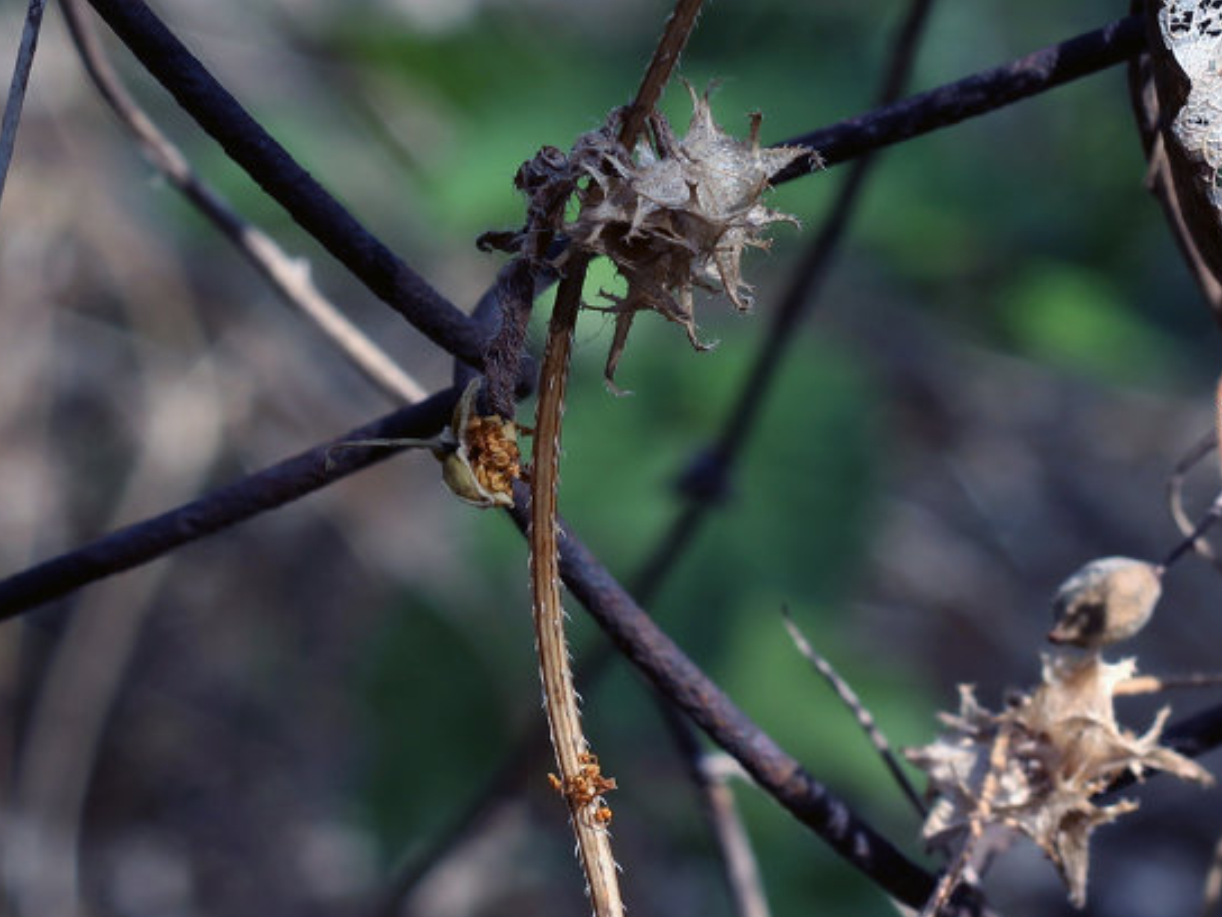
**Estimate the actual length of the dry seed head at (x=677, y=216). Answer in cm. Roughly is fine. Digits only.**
2

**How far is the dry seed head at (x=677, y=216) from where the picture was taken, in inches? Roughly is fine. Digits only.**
6

